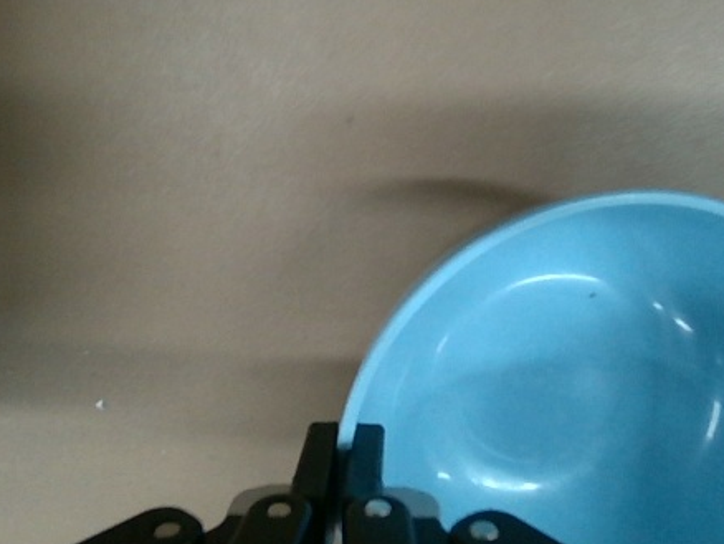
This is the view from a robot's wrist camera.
Input: depth check: point [286, 508] beyond point [138, 319]? (yes/no)
Output: No
Input: Give me the range from the camera to the blue bowl located at [643, 389].
Output: 182 mm
Input: How far is point [377, 108] from where the picture was taken?
Output: 185 mm
Input: Say the depth of point [295, 174].
Output: 190 mm
Input: What's the camera's distance to point [0, 100]?
Output: 187 mm
Input: please estimate depth for point [202, 205]
Output: 193 mm
